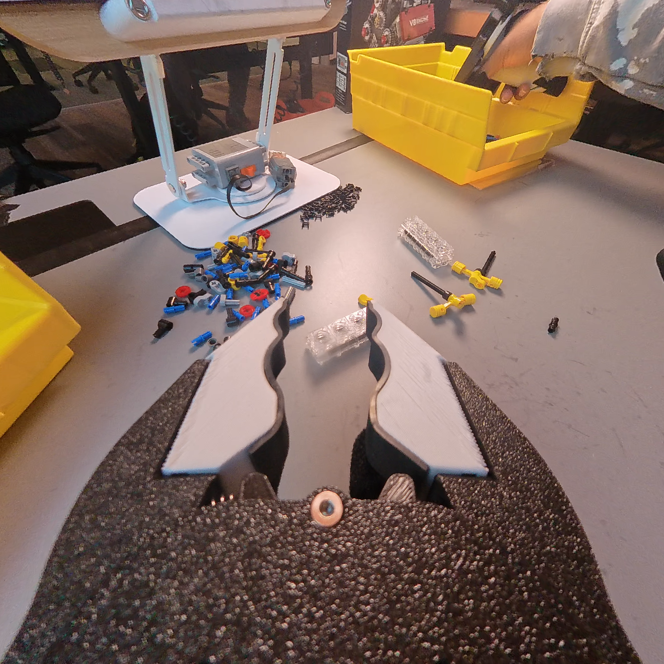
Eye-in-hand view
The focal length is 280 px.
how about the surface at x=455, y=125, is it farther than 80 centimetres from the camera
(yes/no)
no
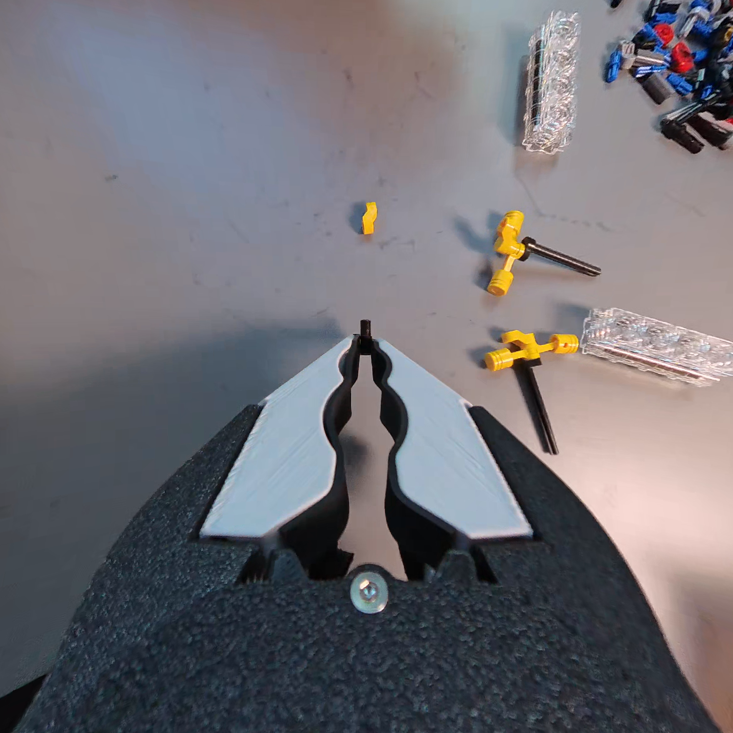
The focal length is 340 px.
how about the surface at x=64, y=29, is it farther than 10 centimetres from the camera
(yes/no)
yes
